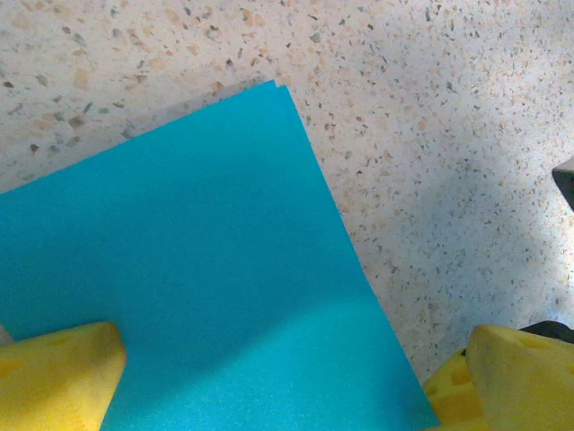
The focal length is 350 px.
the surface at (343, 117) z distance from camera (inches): 5
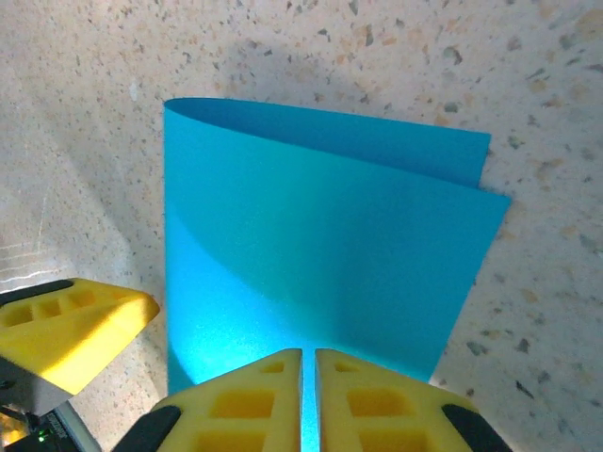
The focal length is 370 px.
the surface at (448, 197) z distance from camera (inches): 3
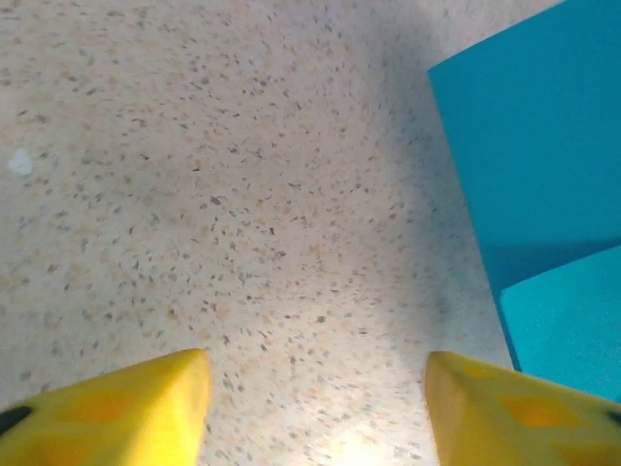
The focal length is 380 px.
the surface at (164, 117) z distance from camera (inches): 7
